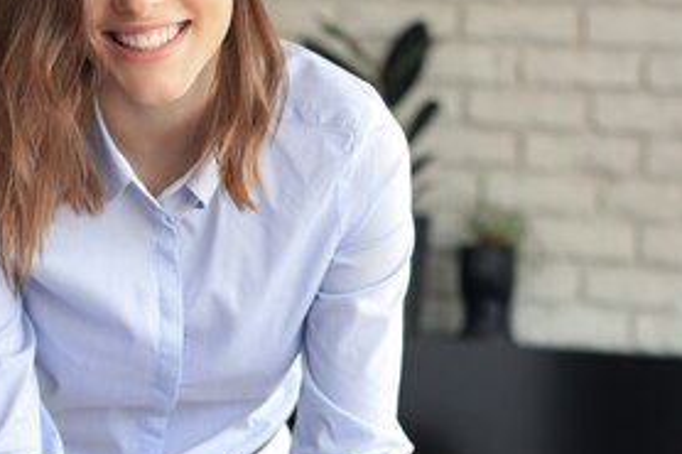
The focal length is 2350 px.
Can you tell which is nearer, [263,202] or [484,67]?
[263,202]

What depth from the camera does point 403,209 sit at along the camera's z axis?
2.11m

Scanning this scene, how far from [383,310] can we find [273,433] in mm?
309

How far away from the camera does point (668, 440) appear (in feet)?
14.0

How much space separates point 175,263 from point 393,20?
255cm

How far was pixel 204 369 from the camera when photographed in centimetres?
217

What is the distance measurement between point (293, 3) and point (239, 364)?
256 cm

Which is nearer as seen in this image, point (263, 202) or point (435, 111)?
point (263, 202)

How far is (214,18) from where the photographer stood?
6.21ft

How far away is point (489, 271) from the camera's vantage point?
14.4 ft

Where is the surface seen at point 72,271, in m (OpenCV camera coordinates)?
(-0.24, 0.04, 2.06)

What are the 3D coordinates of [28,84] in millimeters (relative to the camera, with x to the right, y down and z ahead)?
(-255, -116, 1913)

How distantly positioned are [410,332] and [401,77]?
19.1 inches

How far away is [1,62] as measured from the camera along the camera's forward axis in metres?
1.93

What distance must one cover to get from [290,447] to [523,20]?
235 centimetres

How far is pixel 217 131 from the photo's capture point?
2052 mm

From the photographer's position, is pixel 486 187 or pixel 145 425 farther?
pixel 486 187

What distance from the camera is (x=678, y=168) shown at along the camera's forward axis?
14.5 ft

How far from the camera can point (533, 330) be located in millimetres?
4520

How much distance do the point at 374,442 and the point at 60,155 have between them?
37 centimetres

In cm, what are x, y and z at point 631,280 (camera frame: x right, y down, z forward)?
(55, 10, 446)
